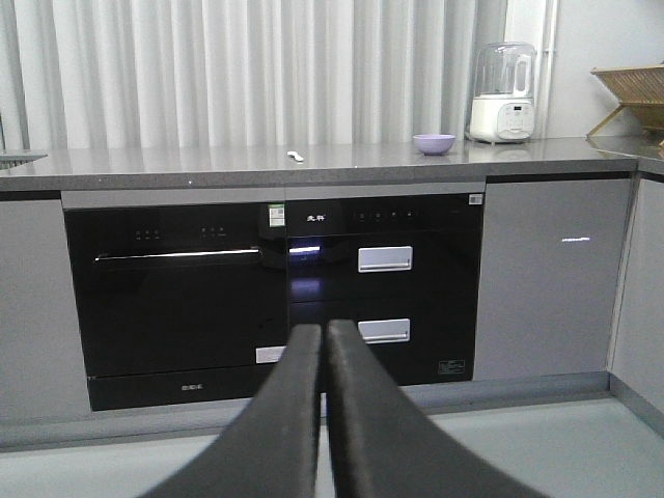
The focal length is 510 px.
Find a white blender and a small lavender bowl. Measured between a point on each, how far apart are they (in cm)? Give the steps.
White blender: at (500, 92), depth ≈ 194.5 cm
Small lavender bowl: at (435, 143), depth ≈ 159.9 cm
Gap across the image ≈ 40.3 cm
Depth gap = 194.5 − 159.9 = 34.6 cm
Total distance = √(gap across the image² + depth gap²) = √(40.3² + 34.6²) = 53.1 cm
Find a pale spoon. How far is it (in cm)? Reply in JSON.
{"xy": [296, 156], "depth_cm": 159.7}
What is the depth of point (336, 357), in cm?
9.7
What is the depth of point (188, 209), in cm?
140.2
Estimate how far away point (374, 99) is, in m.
2.01
